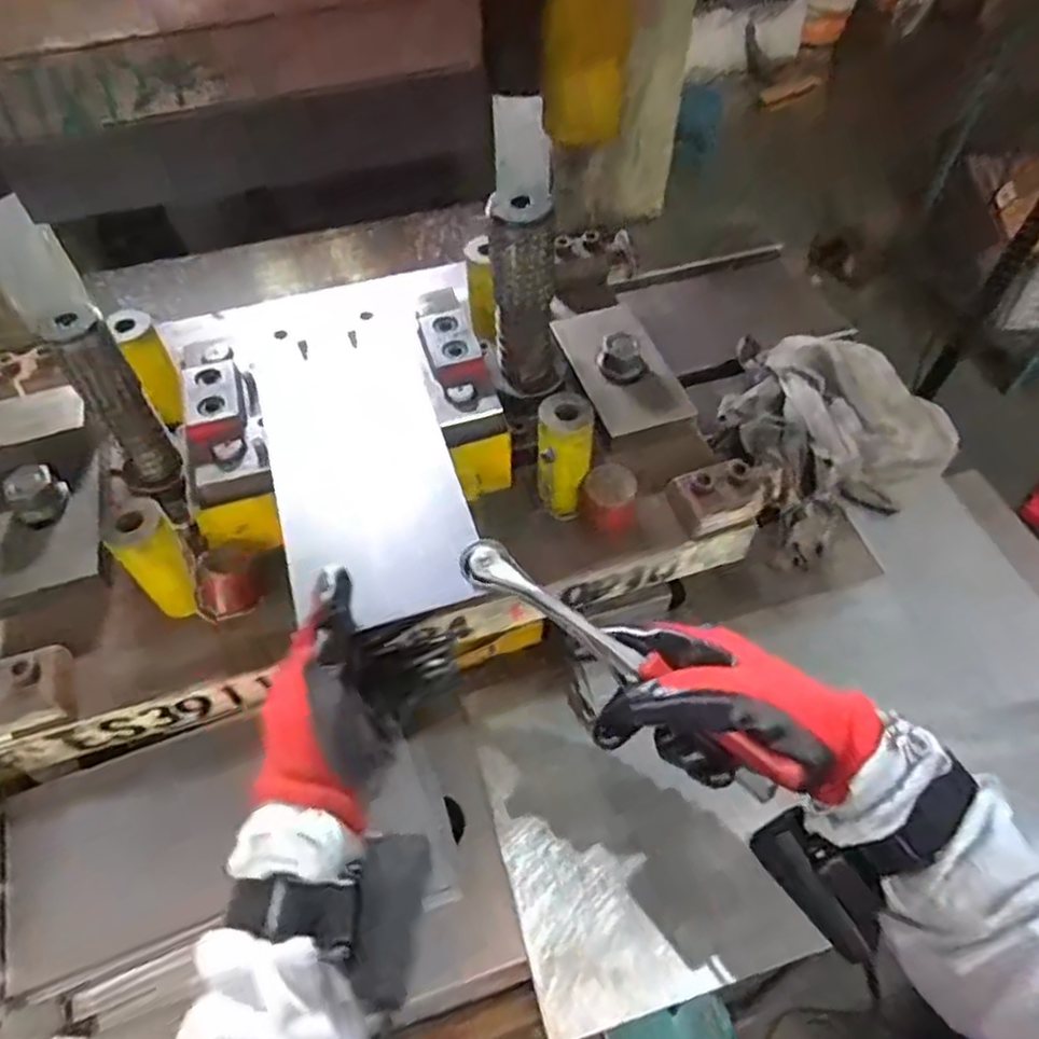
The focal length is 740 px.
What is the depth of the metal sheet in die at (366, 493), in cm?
51.6
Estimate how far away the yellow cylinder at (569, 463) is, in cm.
55.7
